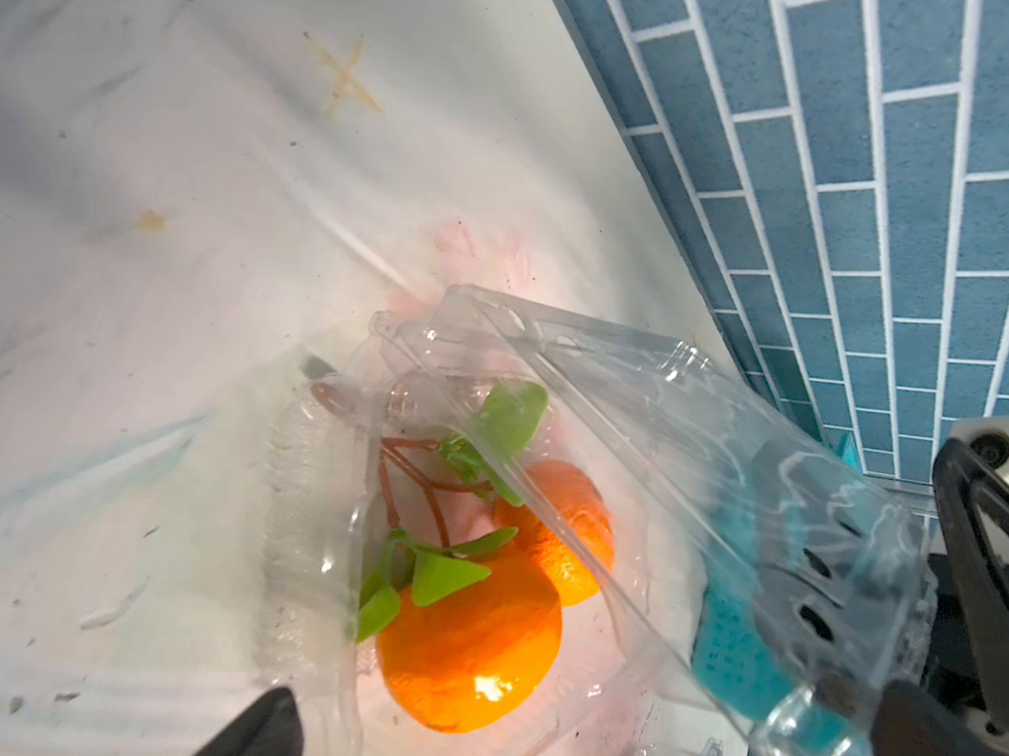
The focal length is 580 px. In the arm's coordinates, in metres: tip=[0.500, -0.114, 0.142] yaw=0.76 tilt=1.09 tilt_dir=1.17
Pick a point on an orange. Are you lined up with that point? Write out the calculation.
Orange: at (470, 651)
Going straight down, the gripper lands at: (181, 536)
Gap right in the image ≈ 0.050 m
Gap up in the image ≈ -0.040 m
Image right, in the arm's axes = (cos(yaw), sin(yaw)) = (cos(0.76), sin(0.76)) = (0.725, 0.689)
Image up, in the arm's axes = (-sin(yaw), cos(yaw)) = (-0.689, 0.725)
Move = gap right * image right + gap up * image up = 0.050 * (0.725, 0.689) + (-0.040) * (-0.689, 0.725) = (0.064, 0.005) m
Goal = tip + move = (0.500, -0.114) + (0.064, 0.005) = (0.564, -0.109) m
Distance to move = sqrt(0.064^2 + 0.005^2) = 0.064 m
Lined up (within 0.02 m)? 0.064 >= 0.02, so no
